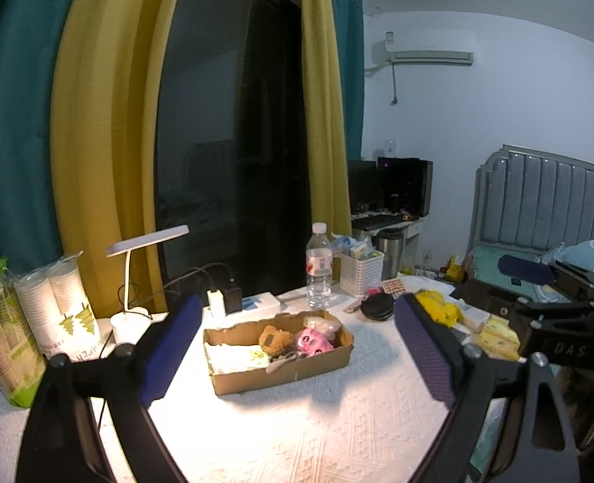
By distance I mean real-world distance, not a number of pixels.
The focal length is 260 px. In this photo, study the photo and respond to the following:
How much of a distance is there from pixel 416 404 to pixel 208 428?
33.8 cm

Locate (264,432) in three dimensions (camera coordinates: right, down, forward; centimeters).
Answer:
(-4.8, 28.9, 31.8)

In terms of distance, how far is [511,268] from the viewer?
0.179m

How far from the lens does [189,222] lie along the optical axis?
3.085 feet

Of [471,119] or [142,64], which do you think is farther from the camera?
[471,119]

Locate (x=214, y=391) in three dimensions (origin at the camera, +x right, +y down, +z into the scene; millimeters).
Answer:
(-135, 252, 374)

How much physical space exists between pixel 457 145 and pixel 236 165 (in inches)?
72.74

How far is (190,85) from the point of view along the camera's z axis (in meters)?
0.798

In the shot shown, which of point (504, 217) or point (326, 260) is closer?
point (326, 260)

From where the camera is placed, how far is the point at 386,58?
1.886 metres

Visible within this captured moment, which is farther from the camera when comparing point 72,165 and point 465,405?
point 72,165

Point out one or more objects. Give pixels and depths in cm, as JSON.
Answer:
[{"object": "white embossed cloth", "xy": [298, 433], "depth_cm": 31.9}]

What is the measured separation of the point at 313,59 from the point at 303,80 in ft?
0.412

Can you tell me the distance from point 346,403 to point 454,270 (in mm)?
2030

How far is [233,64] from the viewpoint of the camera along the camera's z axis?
3.053ft

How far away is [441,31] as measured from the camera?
58.90 inches

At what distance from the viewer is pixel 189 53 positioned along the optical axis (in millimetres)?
743

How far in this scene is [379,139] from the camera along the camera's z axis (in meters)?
2.178
